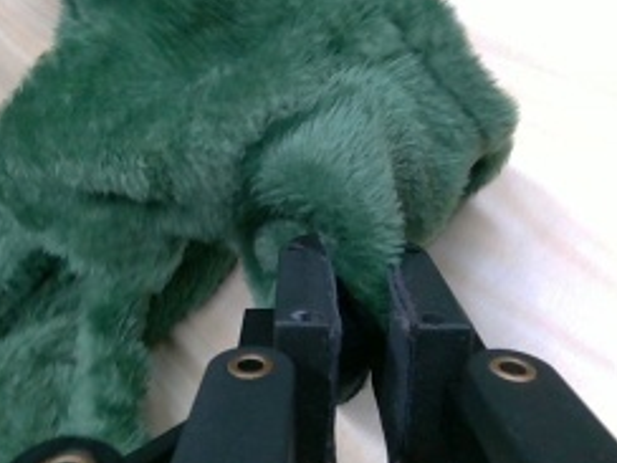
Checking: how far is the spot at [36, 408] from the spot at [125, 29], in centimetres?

9.5 centimetres.

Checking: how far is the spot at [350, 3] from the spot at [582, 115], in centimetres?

11.4 centimetres.

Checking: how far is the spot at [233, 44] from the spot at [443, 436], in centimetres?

10.0 centimetres.

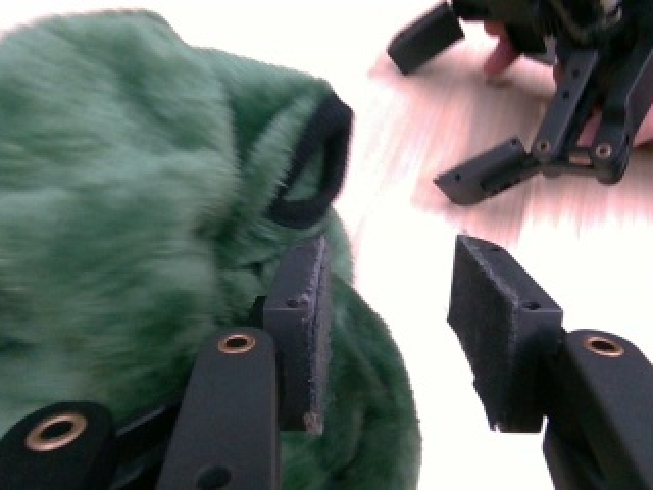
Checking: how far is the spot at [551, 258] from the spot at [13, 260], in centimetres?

20.2 centimetres.

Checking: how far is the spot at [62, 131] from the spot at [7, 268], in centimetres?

2.7 centimetres.

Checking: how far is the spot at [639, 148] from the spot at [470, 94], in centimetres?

10.6 centimetres.

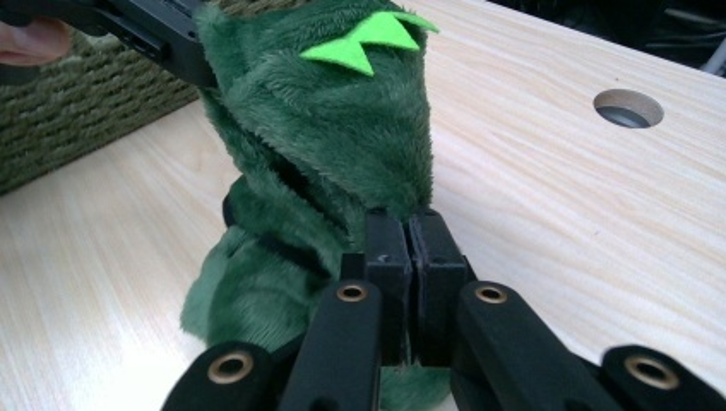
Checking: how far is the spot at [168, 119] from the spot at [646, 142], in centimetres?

39.5 centimetres.

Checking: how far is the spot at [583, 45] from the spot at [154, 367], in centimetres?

43.2 centimetres.

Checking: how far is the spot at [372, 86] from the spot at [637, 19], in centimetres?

146.5 centimetres.

